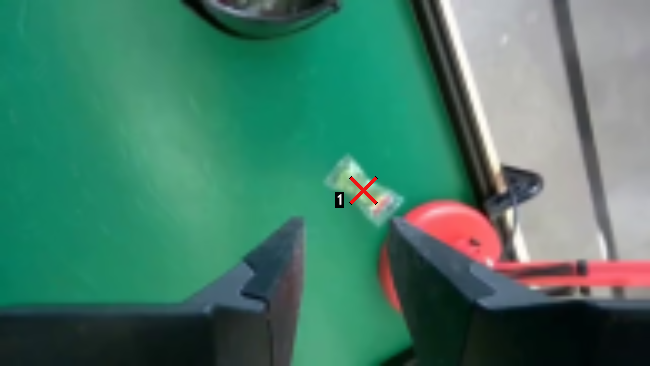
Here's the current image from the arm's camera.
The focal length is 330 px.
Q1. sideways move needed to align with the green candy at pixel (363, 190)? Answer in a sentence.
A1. The sideways correction needed to align the end effector with the green candy at pixel (363, 190) is 3.1 cm right.

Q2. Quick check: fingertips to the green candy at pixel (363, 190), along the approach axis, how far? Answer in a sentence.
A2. The gripper's remaining advance to be level with the green candy at pixel (363, 190) is 23.1 cm.

